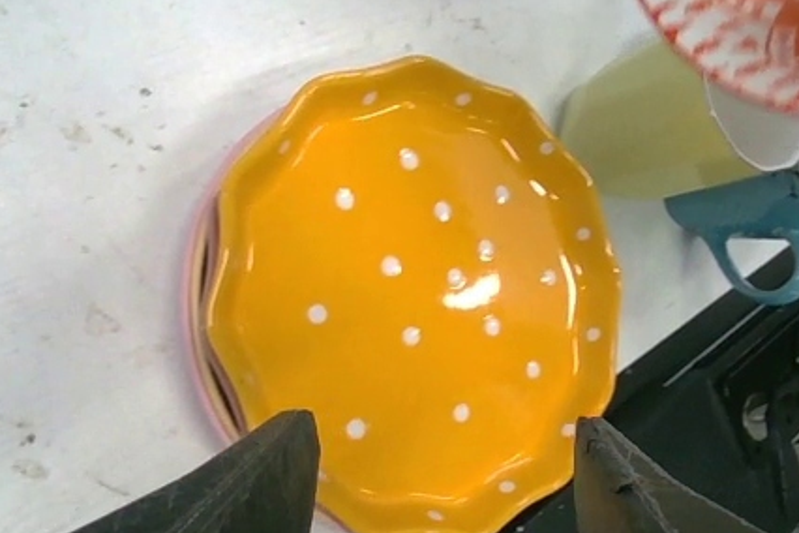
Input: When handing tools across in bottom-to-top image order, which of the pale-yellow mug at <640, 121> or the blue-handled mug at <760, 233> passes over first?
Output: The blue-handled mug.
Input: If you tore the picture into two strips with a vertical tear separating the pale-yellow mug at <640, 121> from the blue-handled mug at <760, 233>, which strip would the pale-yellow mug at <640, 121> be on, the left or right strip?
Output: Left.
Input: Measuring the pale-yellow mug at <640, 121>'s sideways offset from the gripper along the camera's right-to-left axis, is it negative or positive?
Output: Negative.
